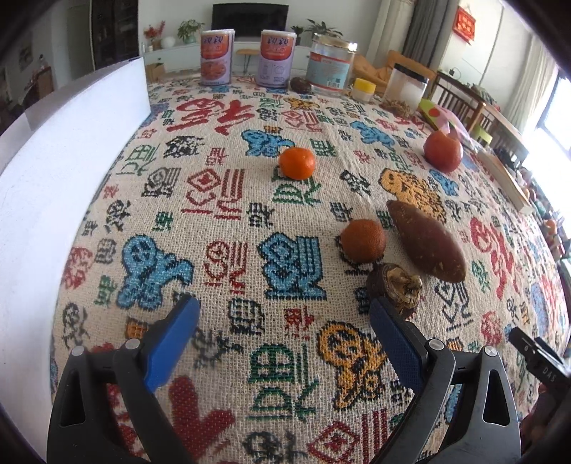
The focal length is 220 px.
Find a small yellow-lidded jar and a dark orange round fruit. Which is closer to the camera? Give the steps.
Small yellow-lidded jar: pixel (363, 90), depth ≈ 36.4 cm
Dark orange round fruit: pixel (363, 240), depth ≈ 14.0 cm
Compare the depths: 14.0 < 36.4
Answer: dark orange round fruit
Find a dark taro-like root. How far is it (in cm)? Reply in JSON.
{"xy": [394, 290], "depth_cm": 11.9}
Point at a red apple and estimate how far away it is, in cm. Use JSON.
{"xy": [442, 150], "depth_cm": 24.4}
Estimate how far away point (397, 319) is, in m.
0.09
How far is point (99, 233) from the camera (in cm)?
13.7
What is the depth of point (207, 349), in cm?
10.9
